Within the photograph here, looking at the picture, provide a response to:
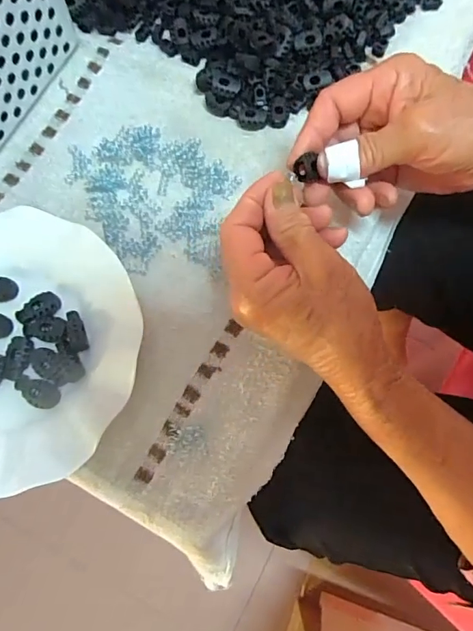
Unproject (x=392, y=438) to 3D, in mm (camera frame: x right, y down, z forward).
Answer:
(90, 71, 249)

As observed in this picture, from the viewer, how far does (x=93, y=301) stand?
0.32 m

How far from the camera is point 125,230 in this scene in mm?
335

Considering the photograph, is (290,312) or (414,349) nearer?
(290,312)

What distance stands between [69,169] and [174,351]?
165 millimetres

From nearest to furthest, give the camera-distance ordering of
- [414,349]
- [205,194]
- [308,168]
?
[308,168] → [205,194] → [414,349]

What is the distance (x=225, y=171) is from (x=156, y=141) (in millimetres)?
59

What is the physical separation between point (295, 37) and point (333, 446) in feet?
1.06

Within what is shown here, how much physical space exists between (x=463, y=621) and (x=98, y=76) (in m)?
0.57

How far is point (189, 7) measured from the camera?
0.37 meters

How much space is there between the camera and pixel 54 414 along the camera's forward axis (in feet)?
0.96

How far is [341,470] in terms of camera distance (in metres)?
0.35

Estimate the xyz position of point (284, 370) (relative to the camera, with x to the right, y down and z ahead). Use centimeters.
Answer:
(3.3, 3.8, 29.9)

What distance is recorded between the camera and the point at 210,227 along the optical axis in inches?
13.02

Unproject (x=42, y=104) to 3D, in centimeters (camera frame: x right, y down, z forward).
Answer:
(-15.3, -16.6, 37.1)

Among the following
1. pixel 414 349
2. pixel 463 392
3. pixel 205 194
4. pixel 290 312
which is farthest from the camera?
pixel 414 349

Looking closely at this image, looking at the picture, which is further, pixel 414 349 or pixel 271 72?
pixel 414 349

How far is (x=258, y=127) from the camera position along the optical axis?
351 millimetres

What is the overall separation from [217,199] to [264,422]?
6.55 inches

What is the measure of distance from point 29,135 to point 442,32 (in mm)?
348

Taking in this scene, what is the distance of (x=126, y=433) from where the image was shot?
29.7 centimetres

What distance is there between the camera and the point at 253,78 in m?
0.35

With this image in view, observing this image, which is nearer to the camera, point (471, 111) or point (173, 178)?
point (471, 111)
